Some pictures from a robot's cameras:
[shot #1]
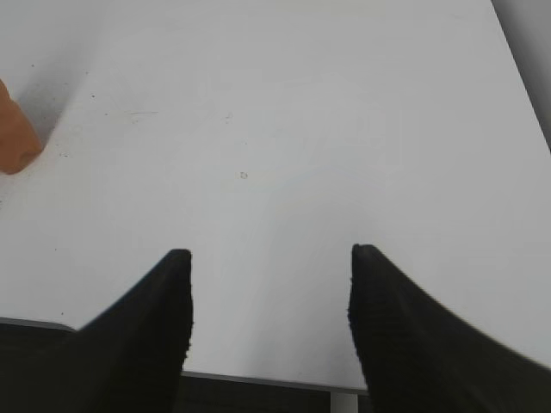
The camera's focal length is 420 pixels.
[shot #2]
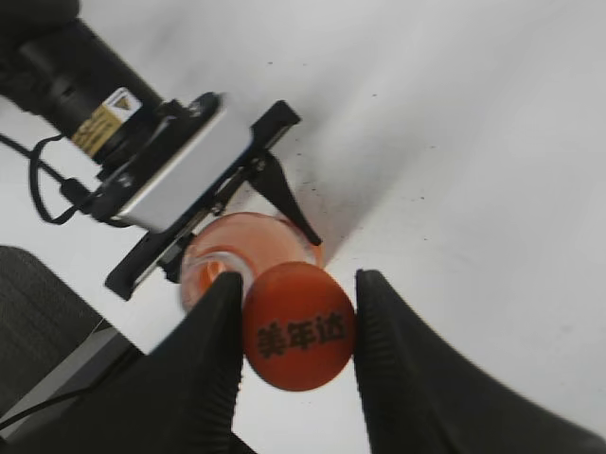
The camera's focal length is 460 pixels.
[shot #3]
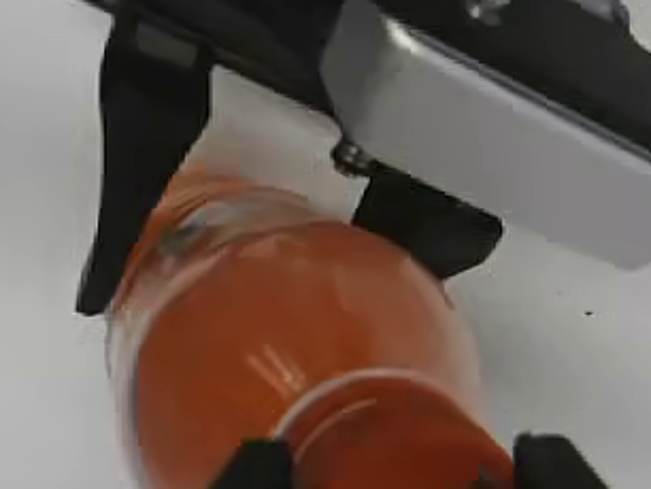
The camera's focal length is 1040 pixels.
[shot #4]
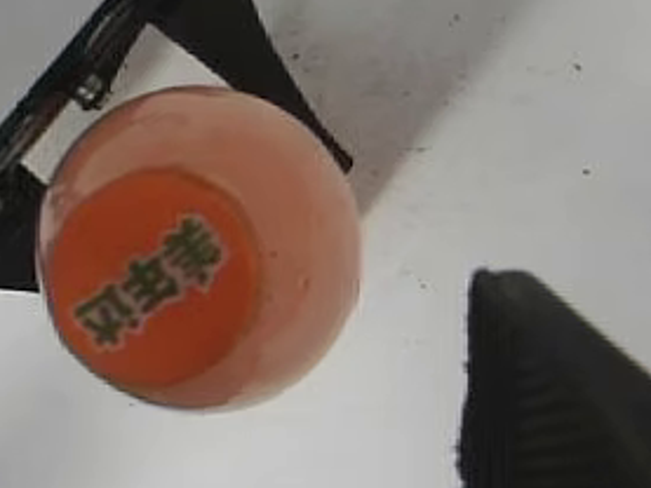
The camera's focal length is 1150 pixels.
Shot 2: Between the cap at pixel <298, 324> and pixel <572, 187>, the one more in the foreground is the cap at pixel <298, 324>.
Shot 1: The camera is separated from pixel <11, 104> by 363 millimetres.
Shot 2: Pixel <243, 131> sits 225 millimetres from the camera.
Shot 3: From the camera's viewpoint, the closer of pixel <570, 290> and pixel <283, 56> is pixel <283, 56>.
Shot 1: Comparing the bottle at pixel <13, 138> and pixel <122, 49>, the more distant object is pixel <122, 49>.
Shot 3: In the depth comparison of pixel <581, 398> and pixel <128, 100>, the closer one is pixel <128, 100>.
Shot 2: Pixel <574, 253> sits 380 millimetres from the camera.
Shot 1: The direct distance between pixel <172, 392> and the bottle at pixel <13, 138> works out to 355 millimetres.
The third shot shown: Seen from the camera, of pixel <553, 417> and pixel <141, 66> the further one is pixel <553, 417>.
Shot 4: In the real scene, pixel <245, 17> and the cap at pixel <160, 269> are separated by 148 millimetres, point to point.
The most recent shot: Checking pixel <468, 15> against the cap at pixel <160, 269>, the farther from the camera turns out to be pixel <468, 15>.
